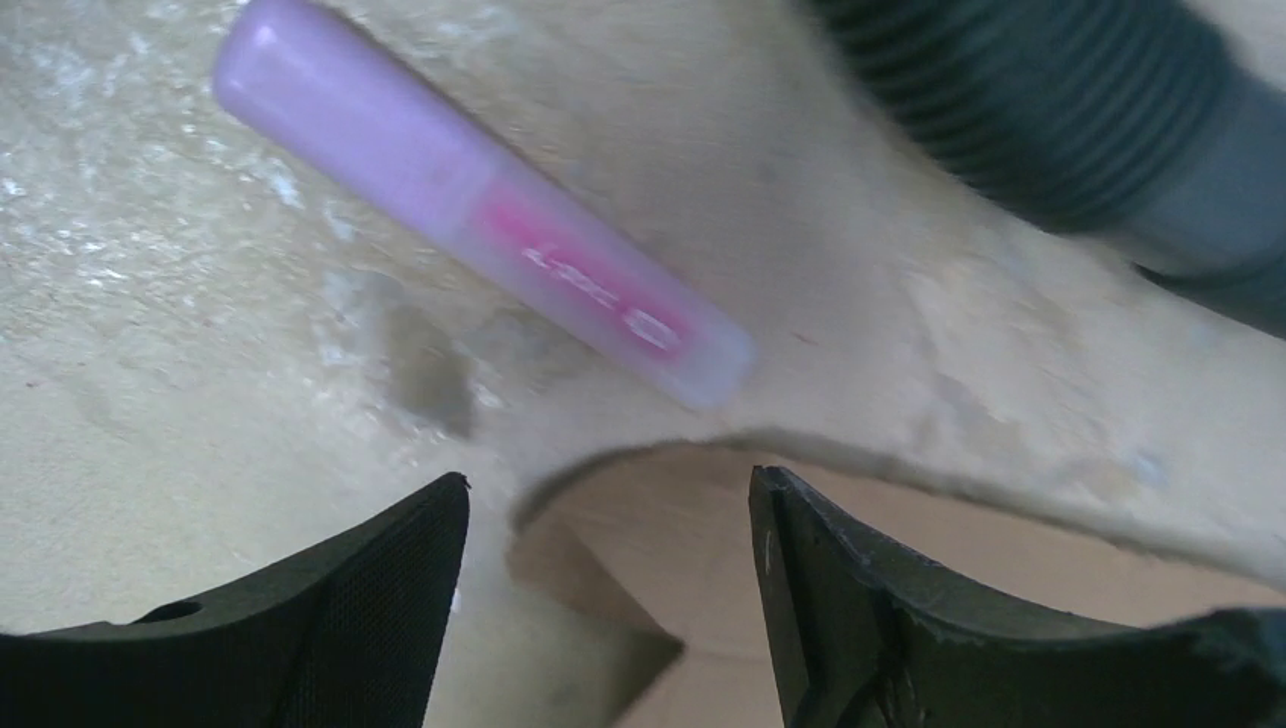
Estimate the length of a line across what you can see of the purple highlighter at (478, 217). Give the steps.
Real size ≈ 2.3 cm
Edges: (454, 255), (518, 156)
Apparent size = √((518 - 454)² + (255 - 156)²) = 118 px
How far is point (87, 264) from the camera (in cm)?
12.8
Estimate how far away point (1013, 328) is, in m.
0.180
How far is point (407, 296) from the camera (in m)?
0.143
